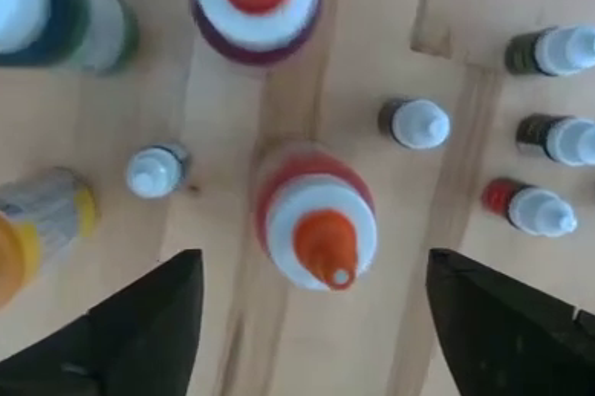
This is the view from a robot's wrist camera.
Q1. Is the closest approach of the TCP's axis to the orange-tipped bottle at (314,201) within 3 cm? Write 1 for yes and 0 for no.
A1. 1

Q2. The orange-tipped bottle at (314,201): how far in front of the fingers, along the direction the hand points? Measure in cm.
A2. 1.3 cm

